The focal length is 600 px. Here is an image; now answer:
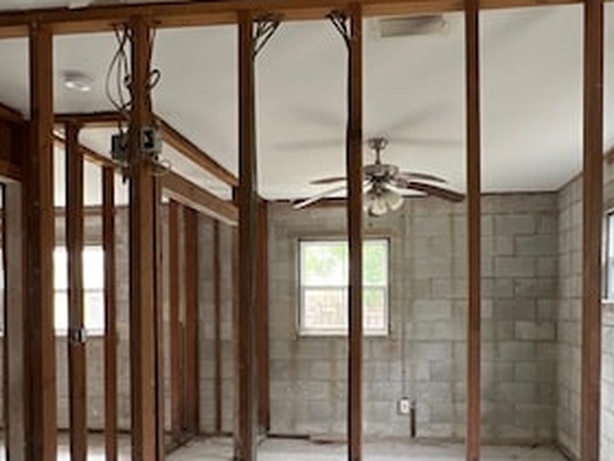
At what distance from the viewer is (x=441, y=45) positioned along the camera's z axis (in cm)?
254

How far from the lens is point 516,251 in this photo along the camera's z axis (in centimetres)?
547

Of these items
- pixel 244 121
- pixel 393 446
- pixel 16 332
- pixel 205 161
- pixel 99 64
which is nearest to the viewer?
pixel 244 121

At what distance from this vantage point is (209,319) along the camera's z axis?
6.01 m

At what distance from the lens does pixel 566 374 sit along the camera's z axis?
4958mm

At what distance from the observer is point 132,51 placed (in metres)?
2.29

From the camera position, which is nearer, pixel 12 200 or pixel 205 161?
pixel 12 200

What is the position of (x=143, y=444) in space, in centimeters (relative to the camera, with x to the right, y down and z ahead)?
(-61, 81, 220)

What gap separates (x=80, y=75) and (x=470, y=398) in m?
2.21

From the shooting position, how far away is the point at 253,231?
2.22 metres

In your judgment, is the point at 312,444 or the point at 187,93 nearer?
the point at 187,93

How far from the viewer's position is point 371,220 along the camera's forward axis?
19.0 ft

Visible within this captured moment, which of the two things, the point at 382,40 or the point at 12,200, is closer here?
the point at 382,40

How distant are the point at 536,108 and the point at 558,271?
2.58 m

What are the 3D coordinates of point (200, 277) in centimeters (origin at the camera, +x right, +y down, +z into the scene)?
(-105, 51, 608)

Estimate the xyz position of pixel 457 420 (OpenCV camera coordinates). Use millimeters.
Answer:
(1440, 1825, 5487)

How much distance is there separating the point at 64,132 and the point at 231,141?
3.25 ft

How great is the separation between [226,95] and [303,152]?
3.60ft

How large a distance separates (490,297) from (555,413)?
122cm

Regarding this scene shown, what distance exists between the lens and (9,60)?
277 centimetres

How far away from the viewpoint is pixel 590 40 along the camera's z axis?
1994mm

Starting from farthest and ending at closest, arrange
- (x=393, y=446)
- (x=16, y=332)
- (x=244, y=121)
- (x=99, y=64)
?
(x=393, y=446) > (x=16, y=332) > (x=99, y=64) > (x=244, y=121)

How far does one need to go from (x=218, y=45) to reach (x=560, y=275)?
3911mm
